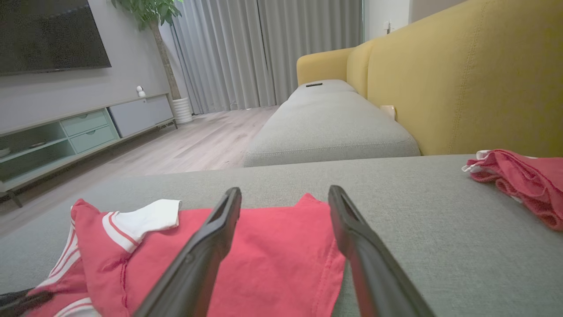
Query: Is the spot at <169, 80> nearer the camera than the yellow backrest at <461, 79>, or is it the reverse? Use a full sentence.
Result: Weighing the spot at <169, 80> against the yellow backrest at <461, 79> for camera distance, the nearer is the yellow backrest at <461, 79>.
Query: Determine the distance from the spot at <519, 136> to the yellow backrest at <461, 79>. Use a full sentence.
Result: Going straight from the spot at <519, 136> to the yellow backrest at <461, 79> covers 197 millimeters.
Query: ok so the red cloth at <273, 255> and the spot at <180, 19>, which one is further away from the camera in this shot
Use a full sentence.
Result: Out of the red cloth at <273, 255> and the spot at <180, 19>, the one further from the camera is the spot at <180, 19>.
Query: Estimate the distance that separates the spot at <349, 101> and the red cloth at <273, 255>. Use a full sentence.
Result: Measured point to point, the spot at <349, 101> and the red cloth at <273, 255> are 1051 millimeters apart.
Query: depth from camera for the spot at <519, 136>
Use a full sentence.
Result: Seen from the camera, the spot at <519, 136> lies at a depth of 482 millimeters.
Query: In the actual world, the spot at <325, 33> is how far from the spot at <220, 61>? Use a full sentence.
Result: The spot at <220, 61> lies at a distance from the spot at <325, 33> of about 1778 millimeters.
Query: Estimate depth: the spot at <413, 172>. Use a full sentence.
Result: The spot at <413, 172> appears at a camera distance of 358 millimeters.
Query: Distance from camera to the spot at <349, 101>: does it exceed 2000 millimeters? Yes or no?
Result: no
